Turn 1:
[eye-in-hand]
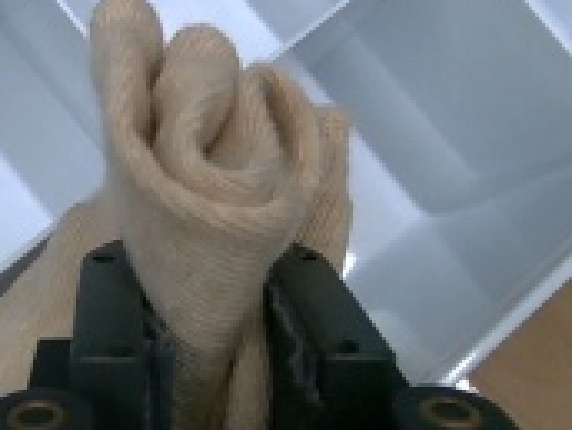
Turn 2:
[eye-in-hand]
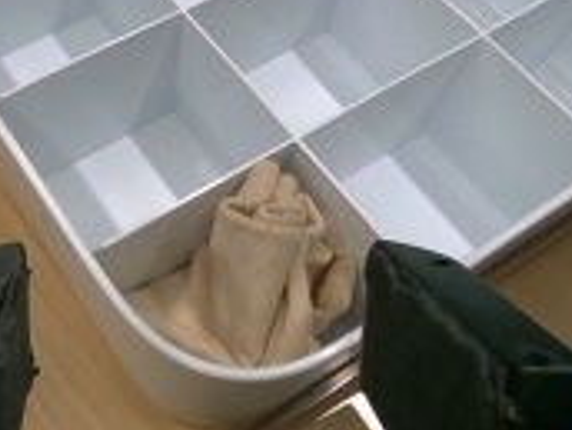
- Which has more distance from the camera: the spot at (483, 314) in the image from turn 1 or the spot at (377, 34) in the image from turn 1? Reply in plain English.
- Probably the spot at (377, 34) in the image from turn 1.
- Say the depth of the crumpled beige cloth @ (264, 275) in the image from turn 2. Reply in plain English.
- Looks like 212 mm.
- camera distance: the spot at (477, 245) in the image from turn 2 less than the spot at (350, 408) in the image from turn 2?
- No
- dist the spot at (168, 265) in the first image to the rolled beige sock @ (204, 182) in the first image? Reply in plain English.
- Around 10 mm.
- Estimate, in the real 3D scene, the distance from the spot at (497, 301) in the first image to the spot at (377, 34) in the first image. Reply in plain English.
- That's roughly 94 mm.
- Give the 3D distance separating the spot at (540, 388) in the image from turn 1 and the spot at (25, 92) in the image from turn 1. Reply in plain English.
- Just about 162 mm.
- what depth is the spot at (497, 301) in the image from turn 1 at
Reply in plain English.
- Roughly 141 mm from the viewpoint.
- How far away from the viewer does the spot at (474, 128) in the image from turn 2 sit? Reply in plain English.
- Roughly 284 mm from the viewpoint.
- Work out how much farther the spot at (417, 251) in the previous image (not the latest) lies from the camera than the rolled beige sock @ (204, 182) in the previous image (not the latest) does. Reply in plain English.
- That's about 121 mm.
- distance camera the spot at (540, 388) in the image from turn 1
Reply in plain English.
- I'd say 214 mm.
